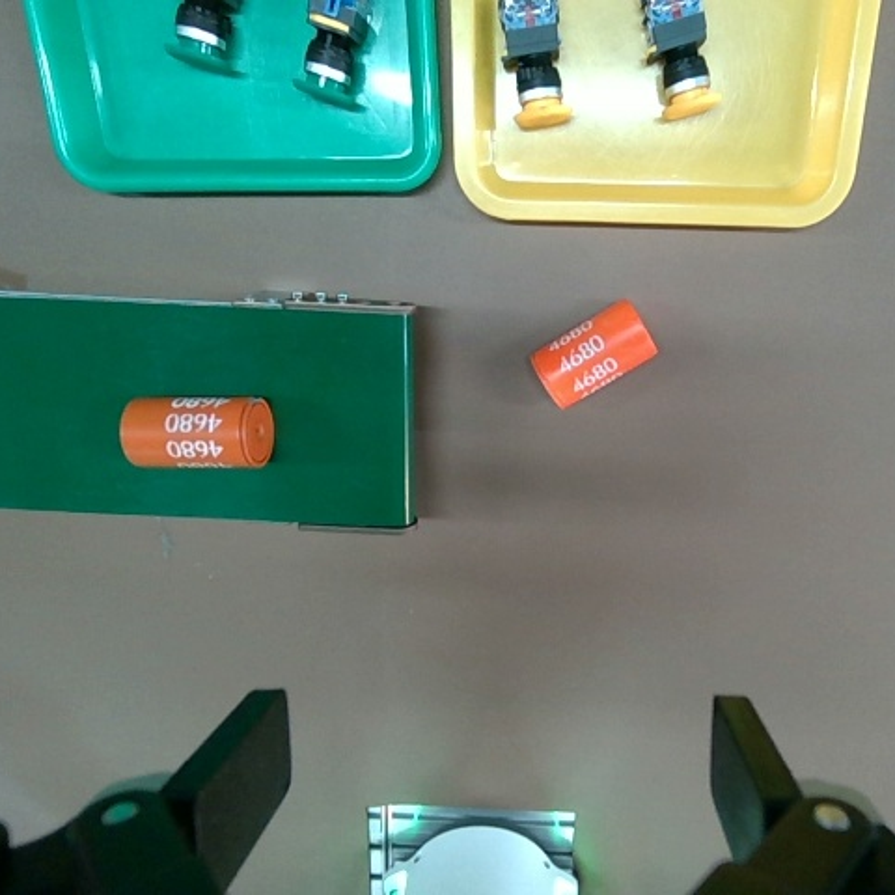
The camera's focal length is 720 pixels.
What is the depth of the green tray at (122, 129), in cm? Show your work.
Actual size: about 25.2 cm
Opposite edges: (43, 96), (439, 96)
Apparent size = 439 - 43 = 396 px
Depth = focal length * actual size / apparent size = 720 * 25.2 / 396 = 45.8 cm
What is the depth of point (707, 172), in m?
0.499
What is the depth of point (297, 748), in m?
0.658
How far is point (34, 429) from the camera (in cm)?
48.2
